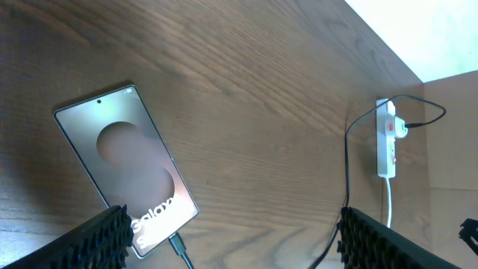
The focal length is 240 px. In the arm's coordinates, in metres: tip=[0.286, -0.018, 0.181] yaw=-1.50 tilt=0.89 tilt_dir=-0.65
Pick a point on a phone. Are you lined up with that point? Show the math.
Phone: at (107, 125)
Spot straight below the gripper: (119, 192)
Gap right in the image ≈ -0.018 m
Gap up in the image ≈ 0.063 m
Image right, in the arm's axes = (cos(yaw), sin(yaw)) = (cos(-1.50), sin(-1.50)) = (0.071, -0.997)
Image up, in the arm's axes = (-sin(yaw), cos(yaw)) = (0.997, 0.071)
Move = gap right × image right + gap up × image up = -0.018 × (0.071, -0.997) + 0.063 × (0.997, 0.071) = (0.062, 0.022) m
Target = tip + move = (0.286, -0.018) + (0.062, 0.022) = (0.348, 0.004) m
Distance to move = √(0.062² + 0.022²) = 0.066 m
Lined up (within 0.02 m)? 0.066 ≥ 0.02, so no
